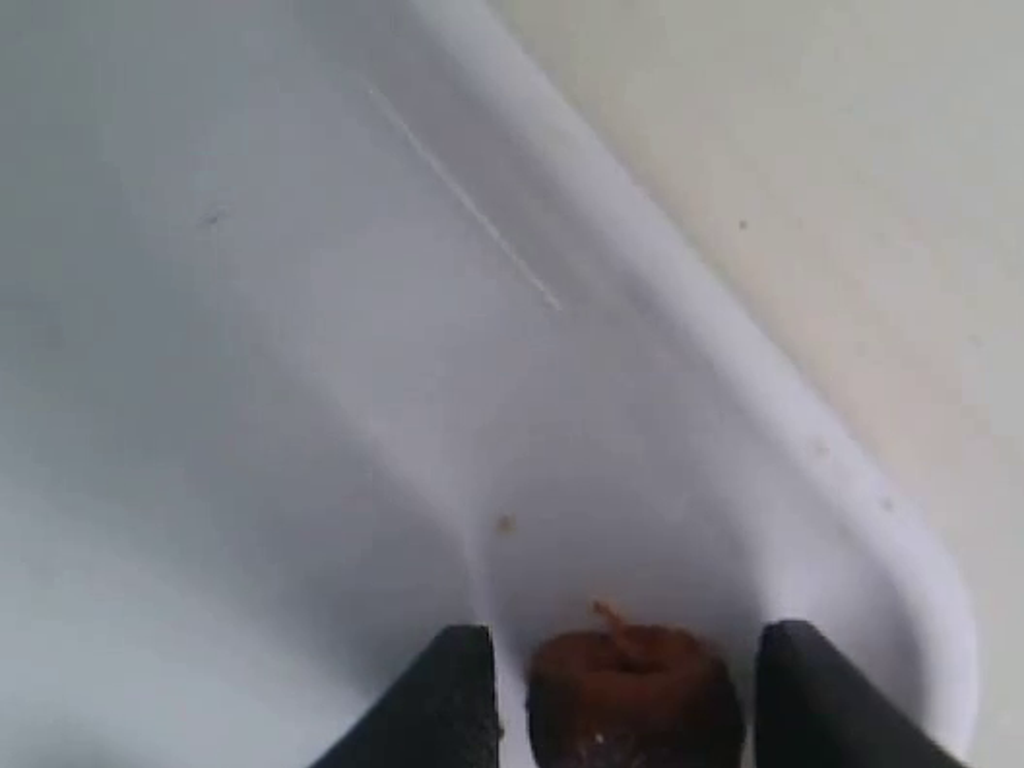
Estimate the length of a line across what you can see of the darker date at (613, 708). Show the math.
Physical span ≈ 2.6 cm
Edges: (526, 708), (741, 708)
Span in the image = 741 - 526 = 215 px
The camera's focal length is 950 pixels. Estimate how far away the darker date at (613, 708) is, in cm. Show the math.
Distance = focal length · physical span / span in the image = 950 · 2.6 / 215 = 11.5 cm
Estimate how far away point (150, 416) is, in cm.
12.4
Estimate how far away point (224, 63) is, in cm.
12.1
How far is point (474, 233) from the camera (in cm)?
12.4
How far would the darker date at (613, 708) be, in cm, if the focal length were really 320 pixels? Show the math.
Distance = focal length · physical span / span in the image = 320 · 2.6 / 215 = 3.9 cm
